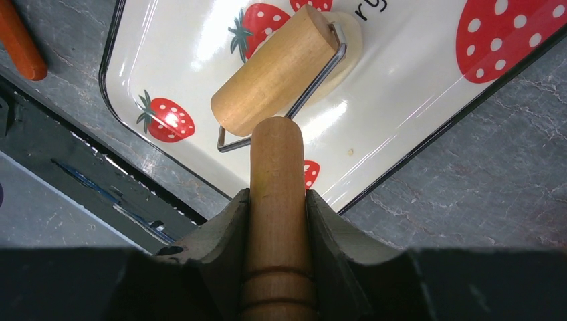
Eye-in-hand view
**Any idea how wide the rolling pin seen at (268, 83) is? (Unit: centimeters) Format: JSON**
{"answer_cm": 4.0}

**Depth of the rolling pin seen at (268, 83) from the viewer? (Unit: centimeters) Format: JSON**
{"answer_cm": 18.7}

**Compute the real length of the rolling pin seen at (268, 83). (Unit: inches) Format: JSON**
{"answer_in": 3.9}

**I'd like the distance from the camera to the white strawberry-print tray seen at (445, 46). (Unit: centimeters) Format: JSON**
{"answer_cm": 20.2}

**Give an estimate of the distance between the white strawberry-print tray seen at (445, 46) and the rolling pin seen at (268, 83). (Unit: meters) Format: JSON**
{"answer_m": 0.129}

